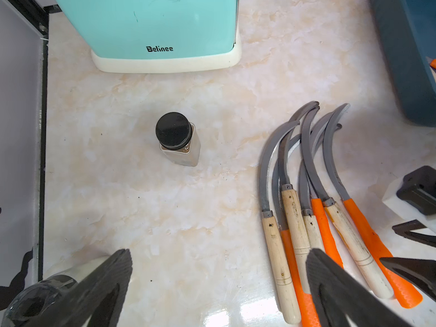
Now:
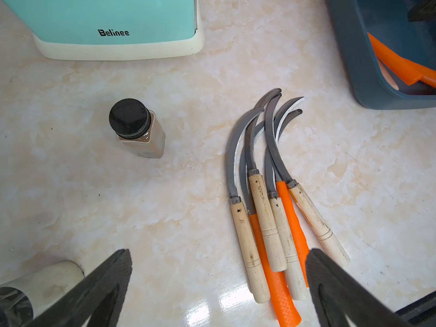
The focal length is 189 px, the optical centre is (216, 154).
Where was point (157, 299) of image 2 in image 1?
[187, 303]
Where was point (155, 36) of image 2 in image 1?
[196, 51]
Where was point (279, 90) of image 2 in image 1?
[316, 103]
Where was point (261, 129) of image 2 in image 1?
[296, 142]
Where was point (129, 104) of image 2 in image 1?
[173, 117]
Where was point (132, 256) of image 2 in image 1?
[165, 259]
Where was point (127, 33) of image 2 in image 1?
[171, 49]
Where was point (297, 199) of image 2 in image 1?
[334, 218]
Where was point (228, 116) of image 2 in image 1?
[262, 128]
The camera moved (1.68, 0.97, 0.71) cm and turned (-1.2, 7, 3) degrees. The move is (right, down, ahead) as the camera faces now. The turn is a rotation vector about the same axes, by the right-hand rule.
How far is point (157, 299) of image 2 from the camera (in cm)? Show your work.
Match in image 1: (187, 303)
Lens distortion: small, but non-square pixels can throw off triangulation
Estimated depth: about 25.8 cm
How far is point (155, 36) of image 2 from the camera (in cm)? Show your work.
Match in image 1: (196, 51)
Lens distortion: small, but non-square pixels can throw off triangulation
Estimated depth: about 30.2 cm
